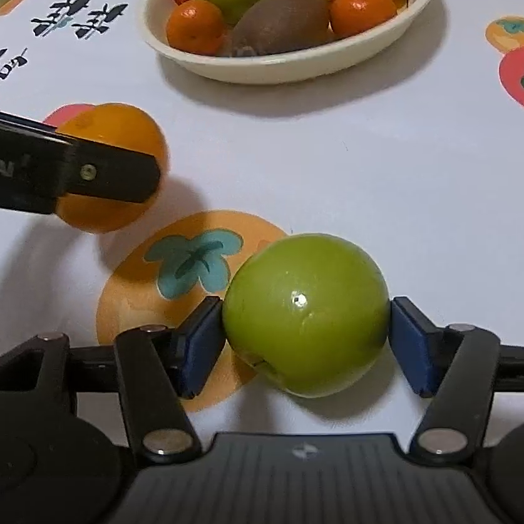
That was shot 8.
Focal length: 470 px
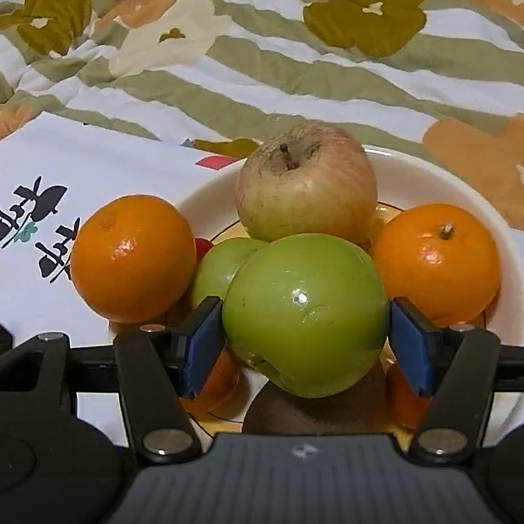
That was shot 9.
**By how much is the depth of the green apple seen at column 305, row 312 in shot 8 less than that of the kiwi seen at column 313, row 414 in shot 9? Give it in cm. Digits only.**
4.1

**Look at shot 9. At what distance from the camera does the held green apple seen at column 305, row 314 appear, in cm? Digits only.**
11.8

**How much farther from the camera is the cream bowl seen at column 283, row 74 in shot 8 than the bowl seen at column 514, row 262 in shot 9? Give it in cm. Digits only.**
3.7

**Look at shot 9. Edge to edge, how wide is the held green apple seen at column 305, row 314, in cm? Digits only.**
4.7

